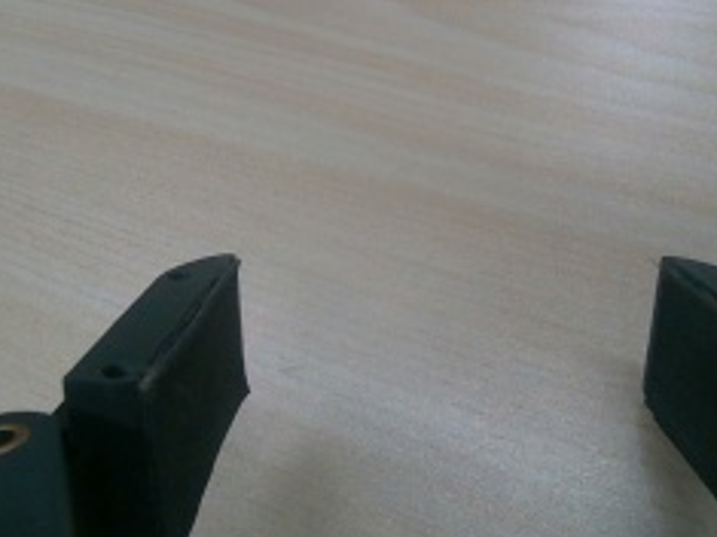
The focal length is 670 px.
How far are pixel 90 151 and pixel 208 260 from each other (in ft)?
0.312

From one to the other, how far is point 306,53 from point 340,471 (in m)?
0.112

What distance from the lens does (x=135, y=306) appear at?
0.265 ft

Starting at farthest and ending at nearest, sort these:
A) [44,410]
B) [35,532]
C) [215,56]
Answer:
[215,56]
[44,410]
[35,532]

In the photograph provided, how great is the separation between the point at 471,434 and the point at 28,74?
16.5 cm

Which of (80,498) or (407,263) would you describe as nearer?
(80,498)

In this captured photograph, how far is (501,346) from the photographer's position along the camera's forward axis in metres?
0.120

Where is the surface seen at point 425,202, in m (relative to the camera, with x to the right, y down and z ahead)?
(0.014, -0.014, 0.141)

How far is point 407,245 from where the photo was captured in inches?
5.35

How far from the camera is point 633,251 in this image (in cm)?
12.5

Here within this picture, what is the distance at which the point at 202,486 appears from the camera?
0.081 m

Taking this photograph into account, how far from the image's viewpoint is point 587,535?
10.0 centimetres

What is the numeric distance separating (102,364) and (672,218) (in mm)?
107

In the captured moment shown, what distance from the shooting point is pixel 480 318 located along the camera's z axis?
0.405 feet

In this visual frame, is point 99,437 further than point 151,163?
No

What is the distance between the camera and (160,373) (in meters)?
0.068

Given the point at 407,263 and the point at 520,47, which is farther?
the point at 520,47

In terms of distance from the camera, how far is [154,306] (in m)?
0.081

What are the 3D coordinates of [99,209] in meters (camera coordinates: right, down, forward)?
(-0.061, -0.014, 0.158)

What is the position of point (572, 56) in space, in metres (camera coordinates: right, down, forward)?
(0.052, -0.051, 0.157)

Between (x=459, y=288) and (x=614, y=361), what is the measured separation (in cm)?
3.1

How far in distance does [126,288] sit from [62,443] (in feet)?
0.261

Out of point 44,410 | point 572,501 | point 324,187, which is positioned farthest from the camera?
point 324,187
